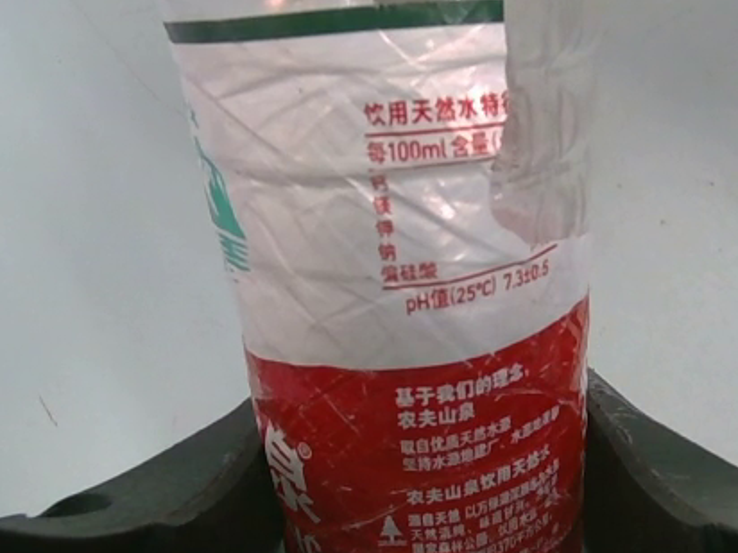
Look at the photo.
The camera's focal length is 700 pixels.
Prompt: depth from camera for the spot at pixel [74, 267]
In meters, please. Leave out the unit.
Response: 0.488

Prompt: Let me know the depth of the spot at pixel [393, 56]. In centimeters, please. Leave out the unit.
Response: 6.9

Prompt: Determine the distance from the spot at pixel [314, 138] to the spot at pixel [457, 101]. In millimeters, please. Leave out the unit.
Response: 15

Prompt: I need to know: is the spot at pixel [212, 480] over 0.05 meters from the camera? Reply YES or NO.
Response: YES

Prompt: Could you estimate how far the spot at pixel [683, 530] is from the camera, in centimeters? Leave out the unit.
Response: 6.7

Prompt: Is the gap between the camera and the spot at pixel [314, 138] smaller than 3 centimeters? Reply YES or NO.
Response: NO

